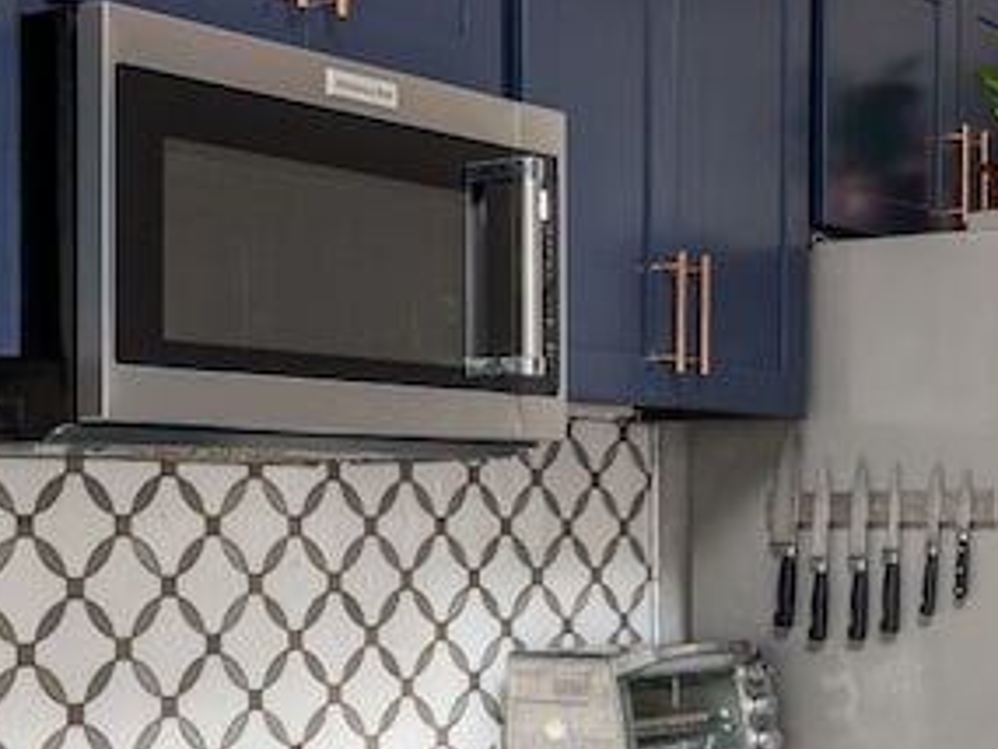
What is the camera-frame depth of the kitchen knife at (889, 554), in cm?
351.8
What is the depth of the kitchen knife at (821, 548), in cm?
360.2
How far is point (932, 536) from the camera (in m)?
3.480
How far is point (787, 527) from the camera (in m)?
3.637
